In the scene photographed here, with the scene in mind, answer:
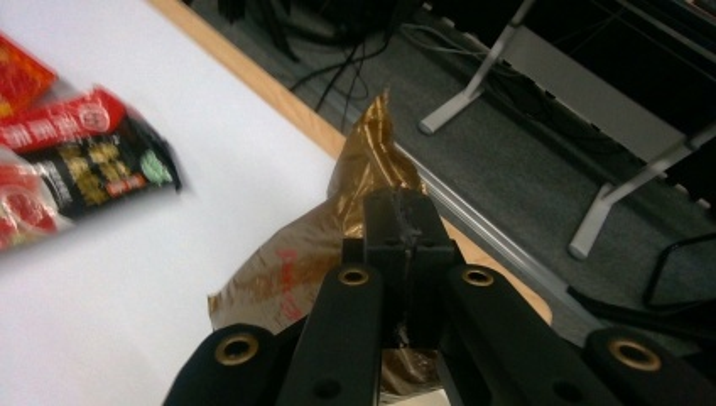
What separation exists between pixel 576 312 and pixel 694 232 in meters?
0.955

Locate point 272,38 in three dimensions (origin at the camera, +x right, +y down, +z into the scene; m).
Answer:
(-0.356, -0.691, 1.541)

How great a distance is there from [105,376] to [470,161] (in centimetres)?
144.2

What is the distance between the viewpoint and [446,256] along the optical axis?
79 millimetres

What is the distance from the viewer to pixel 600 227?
148.3 centimetres

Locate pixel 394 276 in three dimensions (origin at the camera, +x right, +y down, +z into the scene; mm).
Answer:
(8, 16, 80)

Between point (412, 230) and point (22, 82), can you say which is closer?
point (412, 230)

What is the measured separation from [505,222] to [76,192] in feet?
4.438

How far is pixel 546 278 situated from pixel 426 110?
0.834 meters

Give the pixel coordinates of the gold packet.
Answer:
(338, 246)

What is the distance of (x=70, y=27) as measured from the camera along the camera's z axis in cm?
46.8

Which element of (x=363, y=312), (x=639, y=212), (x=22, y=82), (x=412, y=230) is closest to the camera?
(x=363, y=312)

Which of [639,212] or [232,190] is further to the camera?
[639,212]

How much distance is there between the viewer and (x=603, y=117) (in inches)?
56.91

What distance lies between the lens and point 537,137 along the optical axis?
1.754 metres

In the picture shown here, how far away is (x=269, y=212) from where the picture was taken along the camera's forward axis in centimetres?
40.8

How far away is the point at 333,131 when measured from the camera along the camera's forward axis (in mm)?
530

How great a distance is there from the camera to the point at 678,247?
5.231 ft
